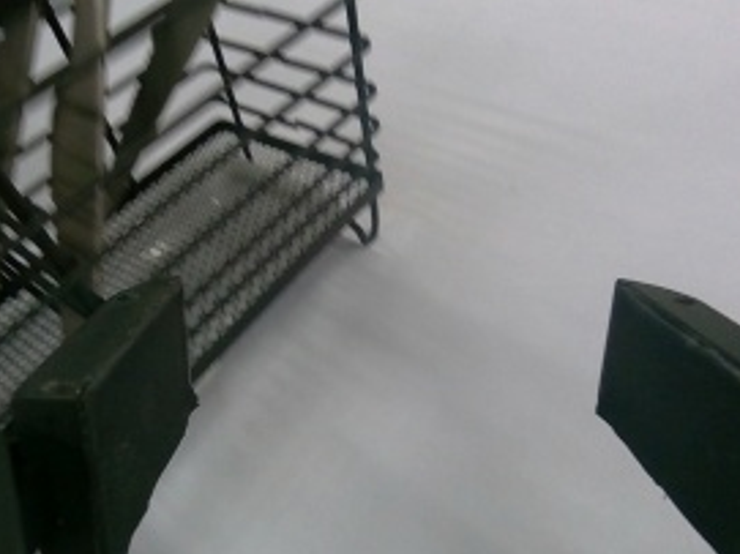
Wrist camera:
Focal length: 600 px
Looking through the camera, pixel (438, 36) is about 32.4 cm away.
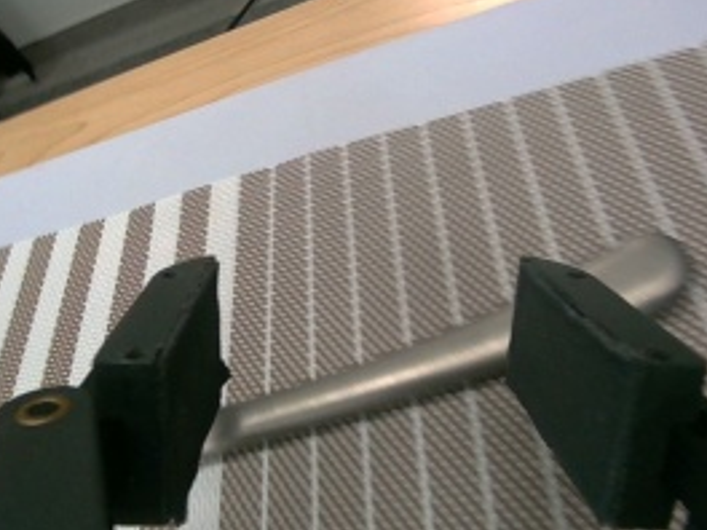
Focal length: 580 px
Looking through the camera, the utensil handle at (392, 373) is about 13.9 cm away.
